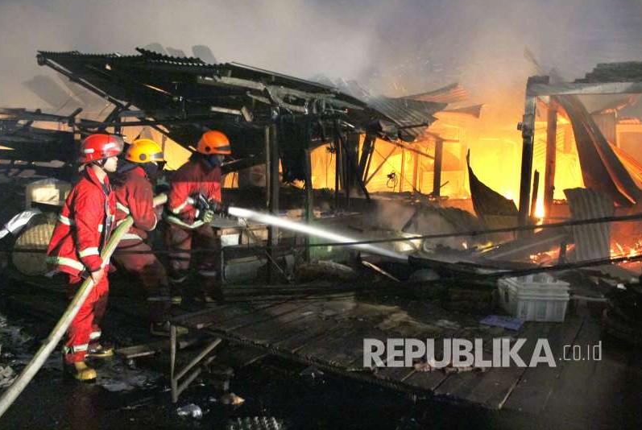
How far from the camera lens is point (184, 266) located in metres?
6.99

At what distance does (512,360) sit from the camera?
3.87 metres

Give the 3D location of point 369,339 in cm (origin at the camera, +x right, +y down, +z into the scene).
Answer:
(45, 116, 426)

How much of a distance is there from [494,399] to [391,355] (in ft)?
3.03

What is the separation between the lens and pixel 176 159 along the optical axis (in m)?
22.3

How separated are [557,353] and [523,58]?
28.0m

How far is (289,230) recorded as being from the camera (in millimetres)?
9493

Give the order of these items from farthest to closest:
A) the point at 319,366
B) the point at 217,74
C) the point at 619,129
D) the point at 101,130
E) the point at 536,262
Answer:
the point at 619,129 > the point at 101,130 > the point at 536,262 > the point at 217,74 > the point at 319,366

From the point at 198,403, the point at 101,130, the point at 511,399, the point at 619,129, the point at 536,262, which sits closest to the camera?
the point at 511,399

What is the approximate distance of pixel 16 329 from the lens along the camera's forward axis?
661 cm

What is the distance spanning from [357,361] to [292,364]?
2200mm

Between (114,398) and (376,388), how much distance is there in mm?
2872

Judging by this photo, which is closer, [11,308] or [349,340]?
[349,340]

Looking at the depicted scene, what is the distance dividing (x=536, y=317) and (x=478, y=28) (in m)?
35.6

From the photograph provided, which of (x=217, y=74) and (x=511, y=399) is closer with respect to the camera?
(x=511, y=399)

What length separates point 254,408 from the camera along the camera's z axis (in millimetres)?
4756

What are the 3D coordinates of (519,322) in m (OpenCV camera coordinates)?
(2.01, 1.09, 4.65)

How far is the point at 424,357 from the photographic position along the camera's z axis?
388cm

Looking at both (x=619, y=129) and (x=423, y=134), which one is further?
(x=619, y=129)

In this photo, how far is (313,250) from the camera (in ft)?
31.7

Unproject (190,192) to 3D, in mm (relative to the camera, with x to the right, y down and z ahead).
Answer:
(-1944, -330, 6779)

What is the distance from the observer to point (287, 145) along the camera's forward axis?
383 inches

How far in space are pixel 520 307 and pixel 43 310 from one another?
667 centimetres
